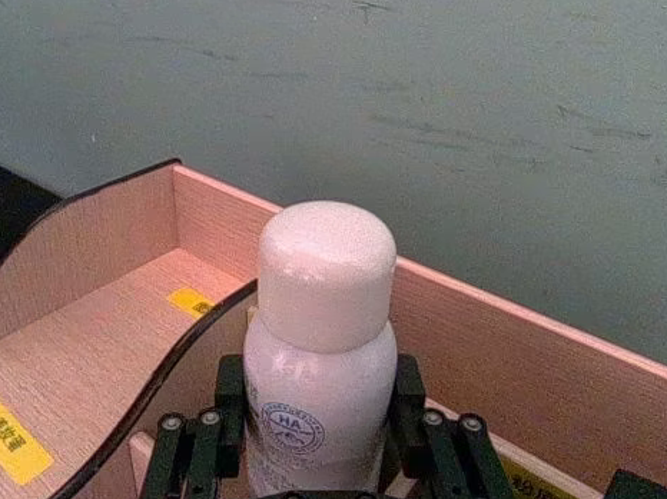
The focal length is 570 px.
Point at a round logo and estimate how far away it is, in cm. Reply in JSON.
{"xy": [292, 426], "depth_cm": 13.9}
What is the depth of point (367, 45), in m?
0.307
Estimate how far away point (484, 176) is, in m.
0.294
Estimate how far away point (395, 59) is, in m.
0.300
